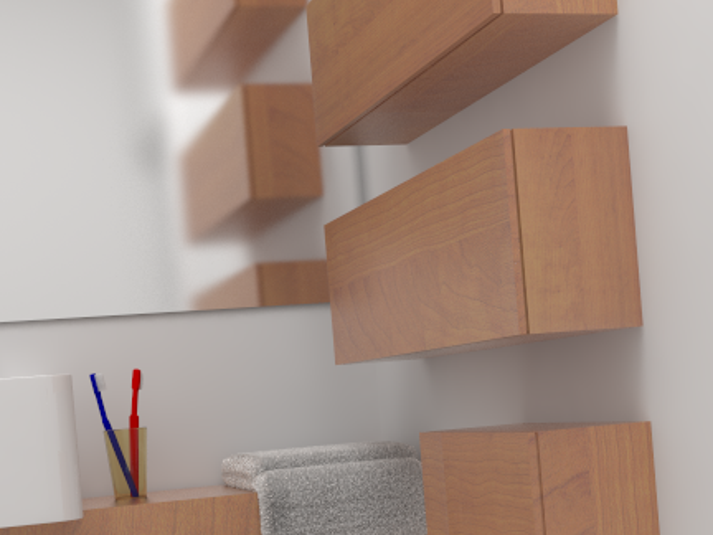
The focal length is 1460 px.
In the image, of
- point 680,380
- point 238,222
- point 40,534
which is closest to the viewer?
point 680,380

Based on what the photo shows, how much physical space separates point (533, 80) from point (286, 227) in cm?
90

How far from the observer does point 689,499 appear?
66.0 inches

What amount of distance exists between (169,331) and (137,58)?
514 mm

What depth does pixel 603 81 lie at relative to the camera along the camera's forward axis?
1854 millimetres

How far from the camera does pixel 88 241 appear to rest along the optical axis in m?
2.76

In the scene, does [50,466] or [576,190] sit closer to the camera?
[576,190]

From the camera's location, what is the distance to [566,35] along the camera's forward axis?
1897mm

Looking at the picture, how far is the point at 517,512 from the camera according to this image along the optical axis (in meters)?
1.76

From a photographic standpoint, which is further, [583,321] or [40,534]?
[40,534]

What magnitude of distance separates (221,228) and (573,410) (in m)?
1.05

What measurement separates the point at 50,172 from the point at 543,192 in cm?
127

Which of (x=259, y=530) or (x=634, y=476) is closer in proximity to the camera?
(x=634, y=476)

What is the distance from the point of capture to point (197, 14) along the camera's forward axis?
286cm

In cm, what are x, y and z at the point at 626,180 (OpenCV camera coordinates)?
(33, -11, 179)

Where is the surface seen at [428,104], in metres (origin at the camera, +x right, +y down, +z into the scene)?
(0.11, -0.25, 2.28)

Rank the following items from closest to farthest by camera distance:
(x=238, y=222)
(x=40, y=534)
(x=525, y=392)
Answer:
(x=525, y=392) → (x=40, y=534) → (x=238, y=222)

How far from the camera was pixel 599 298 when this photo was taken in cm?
176

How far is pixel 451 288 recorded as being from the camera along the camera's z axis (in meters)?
1.95

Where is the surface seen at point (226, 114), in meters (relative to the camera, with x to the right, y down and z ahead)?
(-0.25, -0.29, 2.86)

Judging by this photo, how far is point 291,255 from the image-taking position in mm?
2860

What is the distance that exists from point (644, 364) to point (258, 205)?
123 centimetres

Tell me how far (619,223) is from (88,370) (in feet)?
4.22
